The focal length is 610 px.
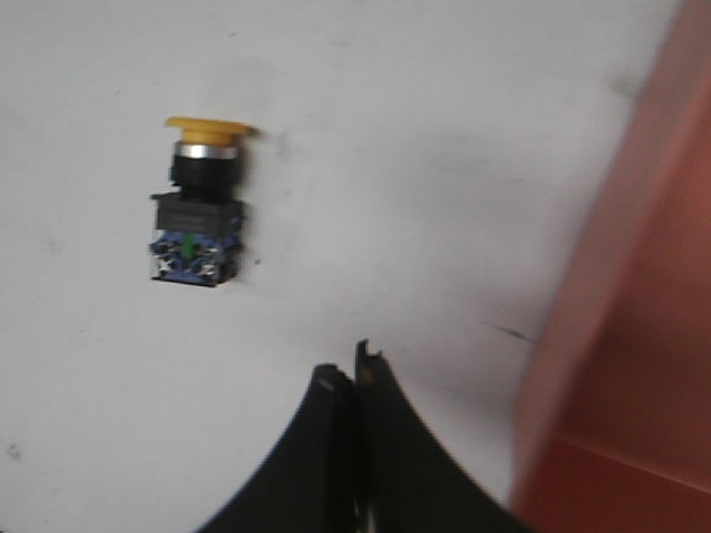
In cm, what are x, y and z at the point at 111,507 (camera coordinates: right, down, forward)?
(-13.3, 13.1, 33.6)

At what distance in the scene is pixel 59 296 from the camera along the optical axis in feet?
1.060

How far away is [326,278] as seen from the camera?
30.1 cm

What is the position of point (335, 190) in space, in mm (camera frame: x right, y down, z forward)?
(-10, -37, 294)

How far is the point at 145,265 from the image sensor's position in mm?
315

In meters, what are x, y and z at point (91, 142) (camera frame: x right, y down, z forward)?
(-0.136, -0.064, 0.309)

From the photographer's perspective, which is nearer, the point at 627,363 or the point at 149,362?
the point at 627,363

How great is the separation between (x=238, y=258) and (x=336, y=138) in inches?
3.01

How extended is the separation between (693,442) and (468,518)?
0.844 feet

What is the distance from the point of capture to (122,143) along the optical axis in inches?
12.09

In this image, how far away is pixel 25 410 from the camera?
33.5 centimetres

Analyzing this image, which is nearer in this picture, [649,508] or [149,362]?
[649,508]

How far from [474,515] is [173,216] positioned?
0.236 m

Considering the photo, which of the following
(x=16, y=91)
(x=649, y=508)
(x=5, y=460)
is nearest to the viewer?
(x=649, y=508)

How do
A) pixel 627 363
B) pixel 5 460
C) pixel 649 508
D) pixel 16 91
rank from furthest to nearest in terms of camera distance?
pixel 5 460
pixel 16 91
pixel 627 363
pixel 649 508

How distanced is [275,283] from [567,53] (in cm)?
17.2

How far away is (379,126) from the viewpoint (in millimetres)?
287

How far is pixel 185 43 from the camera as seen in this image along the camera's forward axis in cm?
29.5

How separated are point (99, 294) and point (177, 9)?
0.151 metres

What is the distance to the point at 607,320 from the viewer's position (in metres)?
0.277

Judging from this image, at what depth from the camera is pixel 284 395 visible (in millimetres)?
313

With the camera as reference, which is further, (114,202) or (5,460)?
(5,460)
